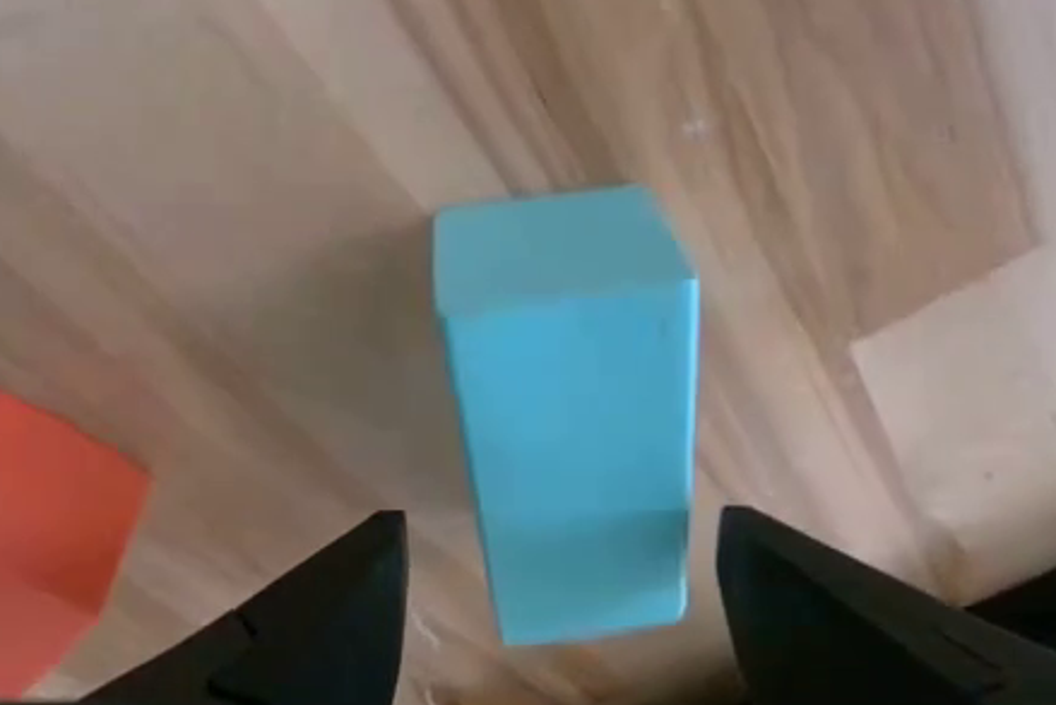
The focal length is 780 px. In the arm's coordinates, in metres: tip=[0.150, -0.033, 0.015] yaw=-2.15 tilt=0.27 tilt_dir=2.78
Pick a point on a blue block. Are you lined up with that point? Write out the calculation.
Blue block: pixel (566, 410)
Spot straight below the gripper: (574, 533)
Gap right in the picture ≈ -0.002 m
Gap up in the picture ≈ 0.021 m
Picture right, in the arm's axes = (cos(yaw), sin(yaw)) = (cos(-2.15), sin(-2.15)) = (-0.547, -0.837)
Picture up, in the arm's axes = (-sin(yaw), cos(yaw)) = (0.837, -0.547)
Move = gap right · picture right + gap up · picture up = -0.002 · (-0.547, -0.837) + 0.021 · (0.837, -0.547) = (0.019, -0.010) m
Goal = tip + move = (0.150, -0.033) + (0.019, -0.010) = (0.169, -0.043) m
Length of the move = √(0.019² + (-0.010)²) = 0.021 m
Lined up (within 0.02 m)? 0.021 ≥ 0.02, so no
